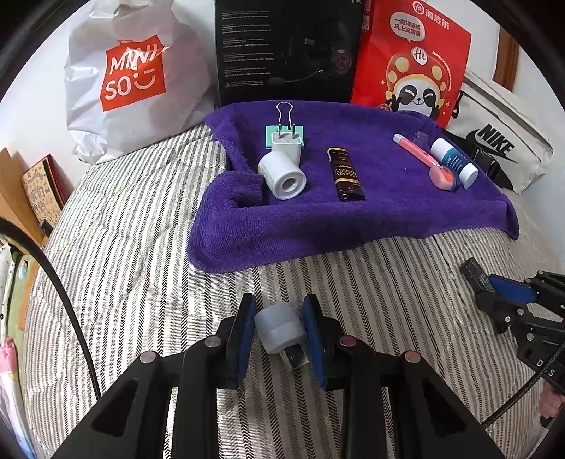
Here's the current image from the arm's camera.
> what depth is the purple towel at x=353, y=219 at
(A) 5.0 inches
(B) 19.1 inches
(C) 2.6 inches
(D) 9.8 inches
A
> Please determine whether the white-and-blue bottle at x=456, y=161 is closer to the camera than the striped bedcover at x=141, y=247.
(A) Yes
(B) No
B
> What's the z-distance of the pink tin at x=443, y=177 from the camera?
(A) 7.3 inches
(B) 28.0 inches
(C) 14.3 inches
A
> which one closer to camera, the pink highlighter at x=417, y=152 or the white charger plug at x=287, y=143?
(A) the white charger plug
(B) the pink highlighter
A
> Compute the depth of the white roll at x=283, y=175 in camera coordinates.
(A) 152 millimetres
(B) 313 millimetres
A
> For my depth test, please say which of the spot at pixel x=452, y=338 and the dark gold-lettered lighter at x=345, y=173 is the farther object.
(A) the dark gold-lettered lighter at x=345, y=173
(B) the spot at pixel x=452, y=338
A
